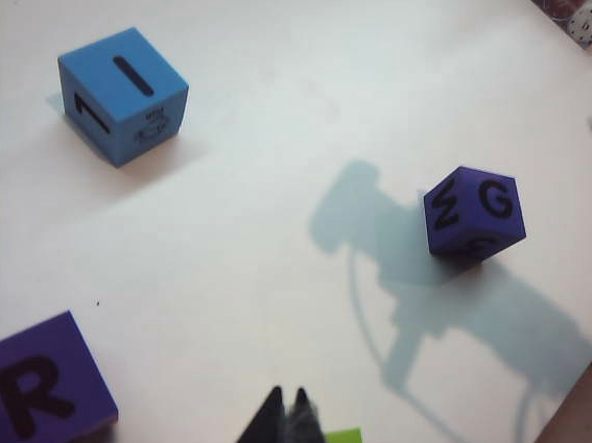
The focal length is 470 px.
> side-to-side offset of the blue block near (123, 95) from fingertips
Left: 4.4 inches
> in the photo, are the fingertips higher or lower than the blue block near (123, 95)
Lower
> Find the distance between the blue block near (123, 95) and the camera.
10.6 inches
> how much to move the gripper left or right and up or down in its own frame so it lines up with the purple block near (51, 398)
Left: 4.3 inches / down: 3.3 inches
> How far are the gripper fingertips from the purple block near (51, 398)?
6.1 inches
